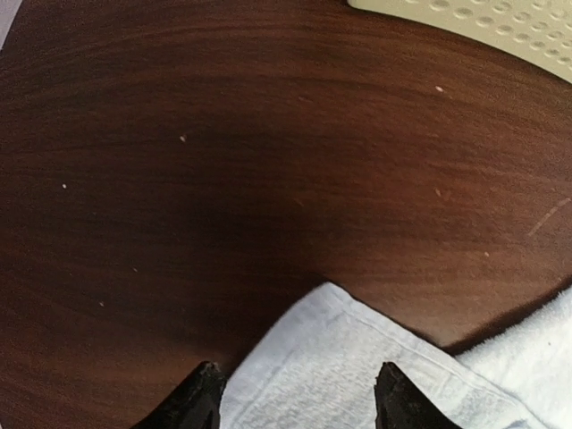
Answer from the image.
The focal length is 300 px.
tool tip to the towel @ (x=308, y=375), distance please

The towel @ (x=308, y=375) lies roughly 37 millimeters from the fingertips.

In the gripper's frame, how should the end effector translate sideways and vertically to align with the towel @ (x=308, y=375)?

In the gripper's frame, pointing the fingers straight at the towel @ (x=308, y=375) calls for a shift of 6 millimeters to the right and 28 millimeters down.

